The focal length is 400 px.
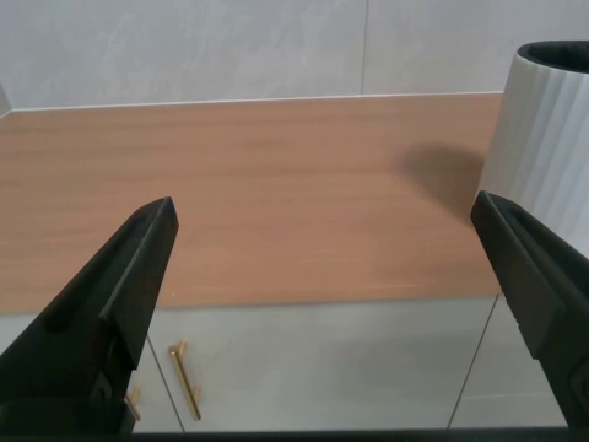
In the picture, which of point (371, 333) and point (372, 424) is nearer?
point (371, 333)

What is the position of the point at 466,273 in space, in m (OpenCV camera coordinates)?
(0.181, 0.055, 0.417)

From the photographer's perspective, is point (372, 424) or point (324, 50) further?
point (324, 50)

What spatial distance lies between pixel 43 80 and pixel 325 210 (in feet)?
2.348

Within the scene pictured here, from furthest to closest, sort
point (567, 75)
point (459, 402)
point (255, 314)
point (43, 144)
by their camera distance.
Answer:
point (43, 144)
point (459, 402)
point (255, 314)
point (567, 75)

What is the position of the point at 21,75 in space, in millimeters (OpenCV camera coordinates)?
(-574, -306, 836)

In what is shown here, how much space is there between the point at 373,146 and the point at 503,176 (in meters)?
0.281

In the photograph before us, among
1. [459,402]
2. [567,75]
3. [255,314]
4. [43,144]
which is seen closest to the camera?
[567,75]

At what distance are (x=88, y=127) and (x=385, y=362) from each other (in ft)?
2.276

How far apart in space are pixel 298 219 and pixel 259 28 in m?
0.504

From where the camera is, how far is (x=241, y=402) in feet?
1.776

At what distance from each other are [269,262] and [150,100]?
0.617 m

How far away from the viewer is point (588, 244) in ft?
1.333

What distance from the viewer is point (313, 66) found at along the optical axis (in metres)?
0.867

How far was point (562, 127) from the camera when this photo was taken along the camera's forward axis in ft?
1.176

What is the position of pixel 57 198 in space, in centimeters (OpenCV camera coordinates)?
(-33.6, -3.2, 56.3)

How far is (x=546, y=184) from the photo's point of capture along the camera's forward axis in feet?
1.274

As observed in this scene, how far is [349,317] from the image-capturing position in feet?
1.430

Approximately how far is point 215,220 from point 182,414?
282mm

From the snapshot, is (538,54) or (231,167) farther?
(231,167)

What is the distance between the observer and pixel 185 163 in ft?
2.104

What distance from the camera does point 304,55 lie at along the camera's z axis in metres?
0.853

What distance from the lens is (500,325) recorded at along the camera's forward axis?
0.466 m
